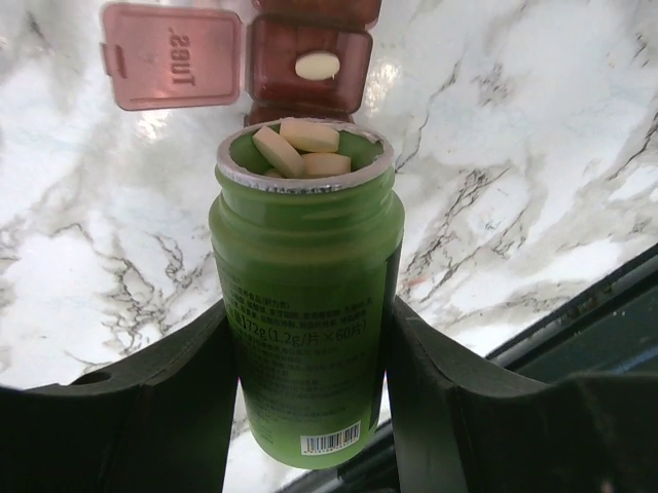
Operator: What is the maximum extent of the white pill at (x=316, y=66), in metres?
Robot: 0.016
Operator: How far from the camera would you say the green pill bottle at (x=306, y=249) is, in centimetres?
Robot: 8.6
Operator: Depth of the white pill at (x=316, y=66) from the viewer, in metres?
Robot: 0.143
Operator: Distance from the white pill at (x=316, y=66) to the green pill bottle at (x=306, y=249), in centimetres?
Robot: 8.7
